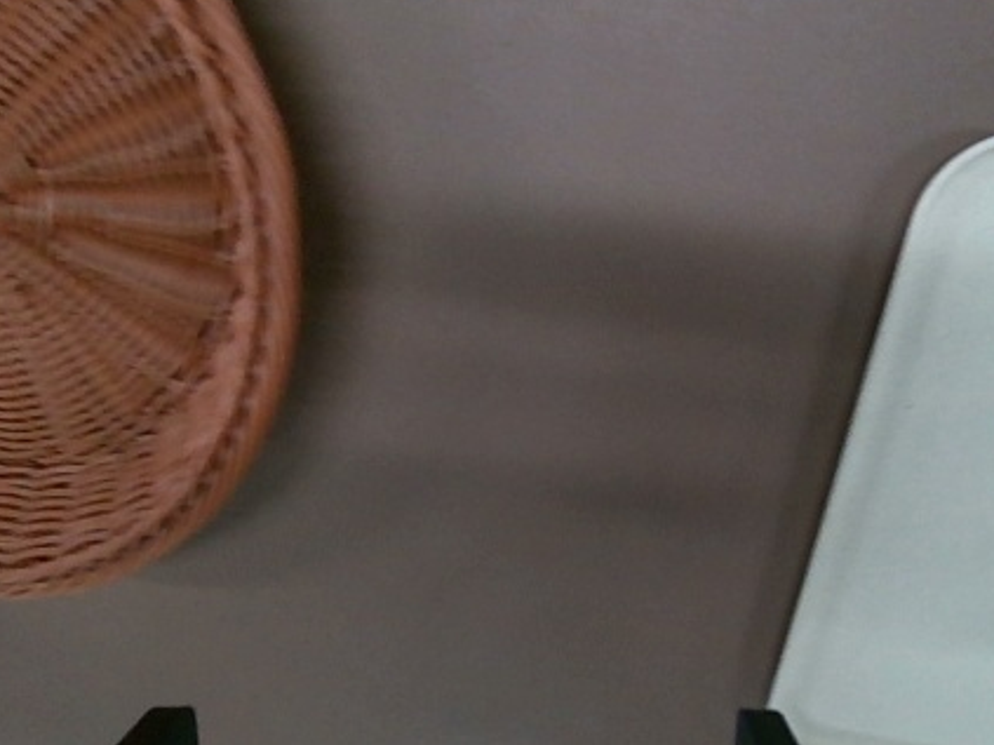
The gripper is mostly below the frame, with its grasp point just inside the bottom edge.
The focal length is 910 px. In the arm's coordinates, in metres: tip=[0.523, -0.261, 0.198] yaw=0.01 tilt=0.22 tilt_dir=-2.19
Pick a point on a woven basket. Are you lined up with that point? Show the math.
Woven basket: pixel (43, 257)
Where the gripper would land: (574, 390)
Gap right in the picture ≈ -0.196 m
Gap up in the picture ≈ 0.052 m
Picture right, in the arm's axes = (cos(yaw), sin(yaw)) = (cos(0.01), sin(0.01)) = (1.000, 0.010)
Picture up, in the arm's axes = (-sin(yaw), cos(yaw)) = (-0.010, 1.000)
Move = gap right * picture right + gap up * picture up = -0.196 * (1.000, 0.010) + 0.052 * (-0.010, 1.000) = (-0.197, 0.050) m
Target = tip + move = (0.523, -0.261) + (-0.197, 0.050) = (0.326, -0.211) m
Distance to move = sqrt((-0.197)^2 + 0.050^2) = 0.203 m
Lined up (within 0.02 m)? 0.203 >= 0.02, so no
